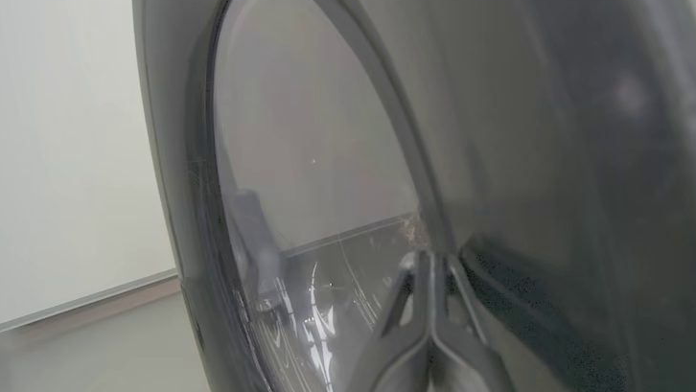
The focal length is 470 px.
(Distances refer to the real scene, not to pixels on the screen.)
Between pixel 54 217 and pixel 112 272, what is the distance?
0.16m

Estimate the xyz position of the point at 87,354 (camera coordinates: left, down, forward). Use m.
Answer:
(0.518, 0.318, 0.991)

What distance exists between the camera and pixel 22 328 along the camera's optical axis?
1.11m

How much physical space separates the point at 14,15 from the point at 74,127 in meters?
0.21

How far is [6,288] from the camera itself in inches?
39.19

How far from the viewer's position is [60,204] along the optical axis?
101.3cm

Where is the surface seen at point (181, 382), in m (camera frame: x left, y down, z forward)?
(0.294, 0.333, 0.861)

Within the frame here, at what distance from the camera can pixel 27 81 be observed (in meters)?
0.95

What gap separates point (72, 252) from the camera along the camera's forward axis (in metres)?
1.03

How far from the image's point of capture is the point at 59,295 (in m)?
1.04

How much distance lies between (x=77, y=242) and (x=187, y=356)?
0.34m

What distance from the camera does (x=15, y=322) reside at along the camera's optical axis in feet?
3.33

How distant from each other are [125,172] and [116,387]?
0.43m

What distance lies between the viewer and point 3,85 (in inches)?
36.90

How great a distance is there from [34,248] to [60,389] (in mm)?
292

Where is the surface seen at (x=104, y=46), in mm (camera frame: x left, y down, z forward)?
(467, -288, 986)

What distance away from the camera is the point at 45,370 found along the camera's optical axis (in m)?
0.95
